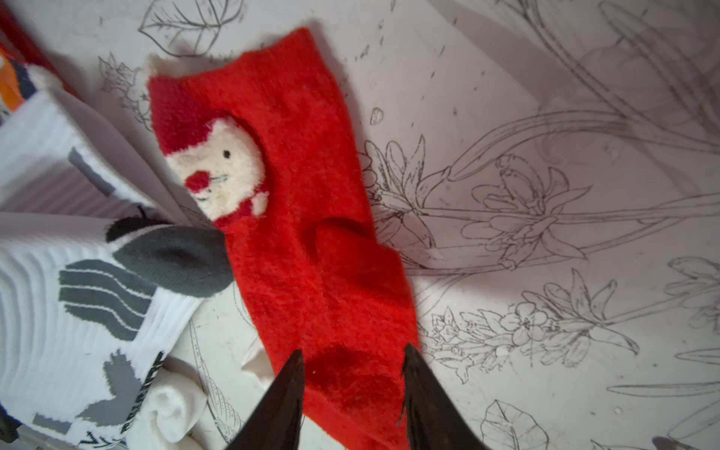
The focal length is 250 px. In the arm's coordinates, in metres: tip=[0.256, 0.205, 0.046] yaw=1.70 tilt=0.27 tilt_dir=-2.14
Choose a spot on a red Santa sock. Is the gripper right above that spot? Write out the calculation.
Red Santa sock: at (323, 283)
Going straight down, the gripper lands at: (367, 314)
Gap right in the image ≈ -0.020 m
Gap up in the image ≈ 0.016 m
Image right, in the arm's axes = (cos(yaw), sin(yaw)) = (cos(1.70), sin(1.70)) = (-0.129, 0.992)
Image up, in the arm's axes = (-sin(yaw), cos(yaw)) = (-0.992, -0.129)
Move = gap right × image right + gap up × image up = -0.020 × (-0.129, 0.992) + 0.016 × (-0.992, -0.129) = (-0.013, -0.022) m
Target = tip + move = (0.256, 0.205) + (-0.013, -0.022) = (0.243, 0.183) m
Distance to move = √((-0.013)² + (-0.022)²) = 0.026 m
Lined up (within 0.02 m)? 0.026 ≥ 0.02, so no
